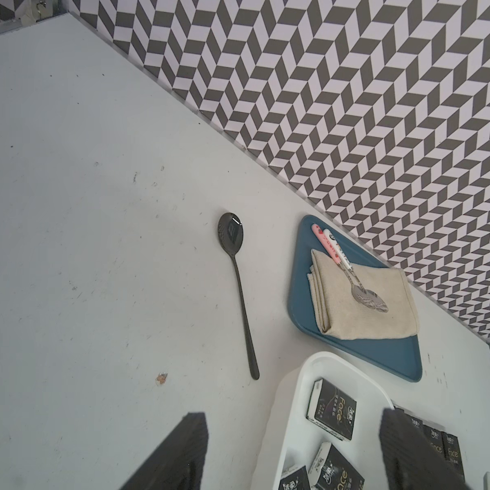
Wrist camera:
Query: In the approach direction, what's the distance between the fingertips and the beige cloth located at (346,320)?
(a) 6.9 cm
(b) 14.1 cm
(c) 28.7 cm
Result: c
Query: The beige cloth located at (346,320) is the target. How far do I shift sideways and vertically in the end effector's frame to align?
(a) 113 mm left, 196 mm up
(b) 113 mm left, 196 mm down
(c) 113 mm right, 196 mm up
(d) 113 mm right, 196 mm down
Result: d
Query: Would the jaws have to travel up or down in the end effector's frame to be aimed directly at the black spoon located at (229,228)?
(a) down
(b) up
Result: a
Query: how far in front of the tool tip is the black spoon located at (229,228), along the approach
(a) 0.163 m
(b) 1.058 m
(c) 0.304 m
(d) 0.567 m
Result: c
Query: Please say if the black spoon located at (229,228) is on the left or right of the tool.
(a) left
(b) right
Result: a
